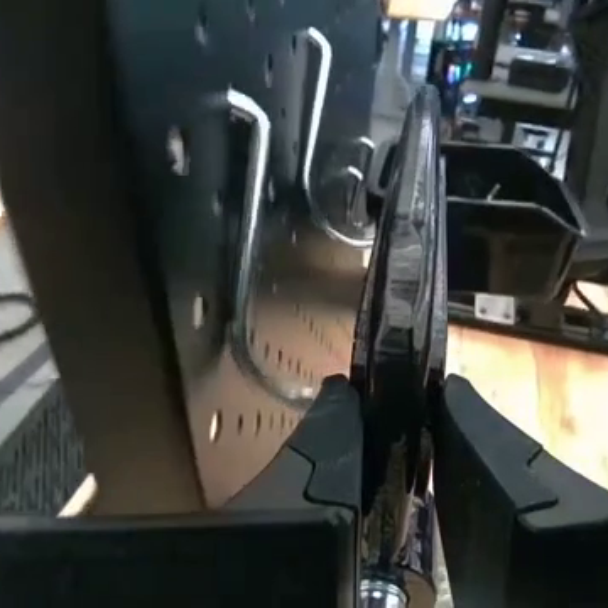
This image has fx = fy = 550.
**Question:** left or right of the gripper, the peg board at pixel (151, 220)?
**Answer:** left

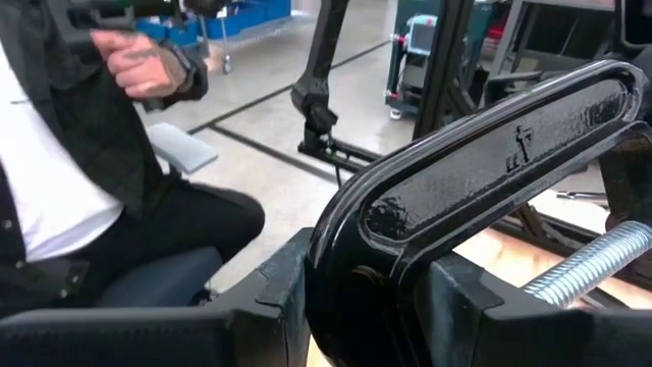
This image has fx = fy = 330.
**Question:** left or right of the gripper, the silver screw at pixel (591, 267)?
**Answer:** right

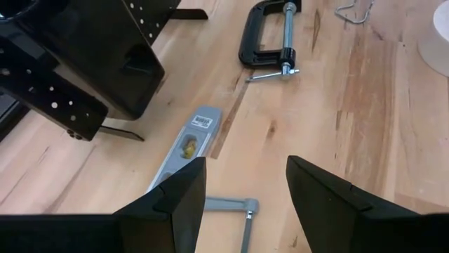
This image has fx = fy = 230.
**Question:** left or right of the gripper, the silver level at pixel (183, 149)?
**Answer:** left

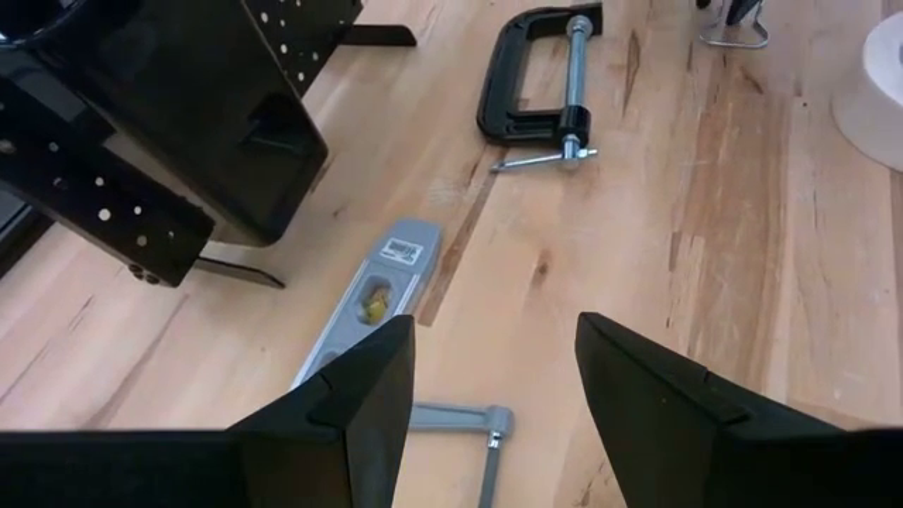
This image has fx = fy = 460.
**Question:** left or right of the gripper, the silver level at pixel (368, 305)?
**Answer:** left

